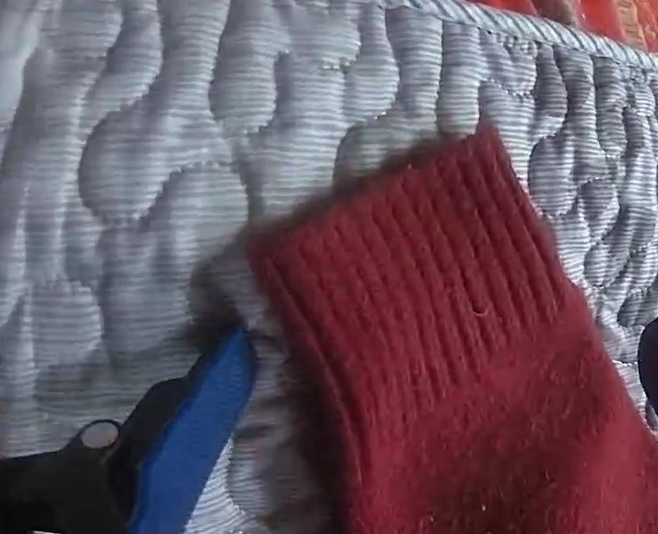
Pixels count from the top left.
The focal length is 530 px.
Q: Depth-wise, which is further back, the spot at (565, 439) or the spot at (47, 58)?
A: the spot at (565, 439)
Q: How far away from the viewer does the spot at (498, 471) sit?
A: about 5.0 inches
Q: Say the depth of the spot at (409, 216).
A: about 4.8 inches
